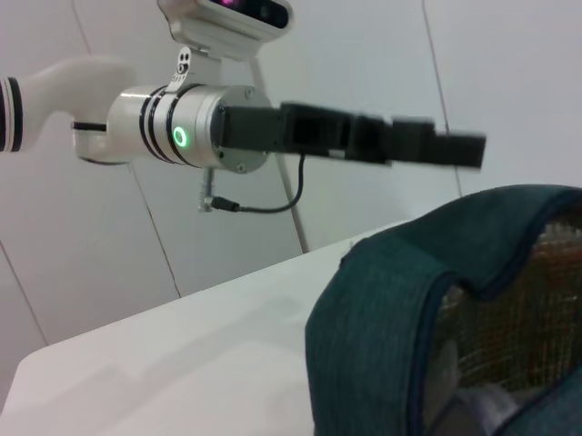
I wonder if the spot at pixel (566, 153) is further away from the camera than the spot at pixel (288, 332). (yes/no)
no
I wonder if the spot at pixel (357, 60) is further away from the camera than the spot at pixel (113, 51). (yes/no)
no
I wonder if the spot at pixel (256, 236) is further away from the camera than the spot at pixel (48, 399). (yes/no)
yes
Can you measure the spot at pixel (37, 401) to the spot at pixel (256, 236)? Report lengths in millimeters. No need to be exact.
1067 millimetres
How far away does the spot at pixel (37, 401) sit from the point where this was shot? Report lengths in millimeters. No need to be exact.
578 millimetres
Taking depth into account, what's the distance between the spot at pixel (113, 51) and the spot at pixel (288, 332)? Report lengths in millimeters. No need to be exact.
1098 millimetres
